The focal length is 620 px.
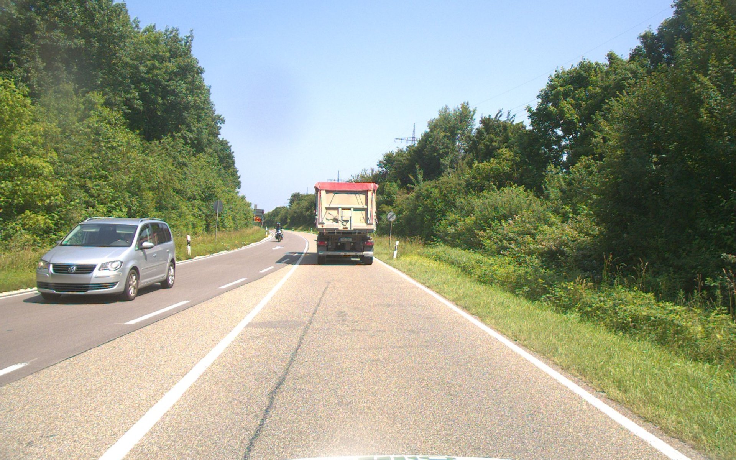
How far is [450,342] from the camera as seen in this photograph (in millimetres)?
8681

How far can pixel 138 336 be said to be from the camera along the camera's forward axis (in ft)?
28.9

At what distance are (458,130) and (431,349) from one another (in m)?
70.6

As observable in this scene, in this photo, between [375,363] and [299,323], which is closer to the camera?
[375,363]

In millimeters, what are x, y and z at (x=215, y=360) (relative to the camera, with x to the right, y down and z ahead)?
(-1865, 1508, 7265)

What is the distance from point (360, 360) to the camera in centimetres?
734

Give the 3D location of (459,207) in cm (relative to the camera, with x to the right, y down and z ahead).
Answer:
(539, -110, 3917)

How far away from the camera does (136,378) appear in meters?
6.36

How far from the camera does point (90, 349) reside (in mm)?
7867

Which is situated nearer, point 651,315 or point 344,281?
point 651,315

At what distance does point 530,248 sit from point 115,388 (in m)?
19.5

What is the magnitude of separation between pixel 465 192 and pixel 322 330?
38234mm

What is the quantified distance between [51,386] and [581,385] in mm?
5259

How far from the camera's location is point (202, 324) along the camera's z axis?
9.99m

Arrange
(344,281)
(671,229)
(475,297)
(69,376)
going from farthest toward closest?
(344,281)
(671,229)
(475,297)
(69,376)

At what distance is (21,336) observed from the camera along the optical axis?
8.67 metres

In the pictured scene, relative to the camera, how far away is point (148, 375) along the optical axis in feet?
21.6

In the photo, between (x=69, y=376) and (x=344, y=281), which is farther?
(x=344, y=281)

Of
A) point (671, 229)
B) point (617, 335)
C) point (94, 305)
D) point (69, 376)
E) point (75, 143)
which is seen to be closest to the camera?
point (69, 376)

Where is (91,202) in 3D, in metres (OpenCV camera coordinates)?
(-12.53, -1.01, 27.48)

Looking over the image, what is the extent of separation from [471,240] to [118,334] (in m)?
25.4

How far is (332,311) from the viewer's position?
38.7 feet

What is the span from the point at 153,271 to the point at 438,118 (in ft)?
218
